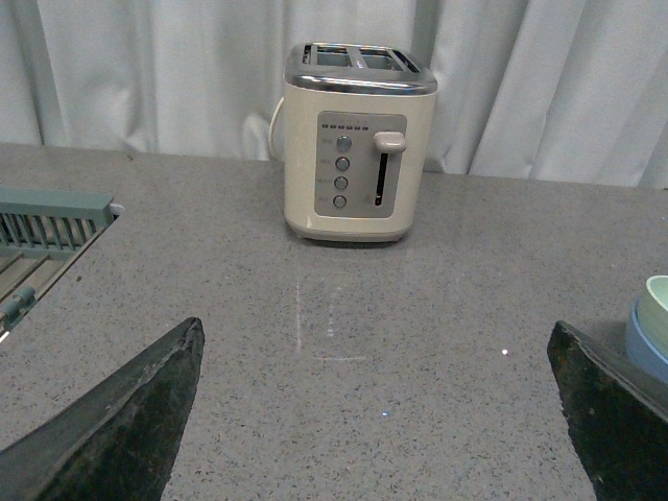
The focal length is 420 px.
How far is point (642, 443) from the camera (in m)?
0.071
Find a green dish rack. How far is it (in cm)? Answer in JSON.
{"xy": [49, 229], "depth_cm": 56.8}
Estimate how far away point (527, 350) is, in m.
0.366
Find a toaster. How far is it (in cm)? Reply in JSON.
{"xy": [358, 104], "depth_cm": 39.1}
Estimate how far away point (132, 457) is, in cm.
7.1
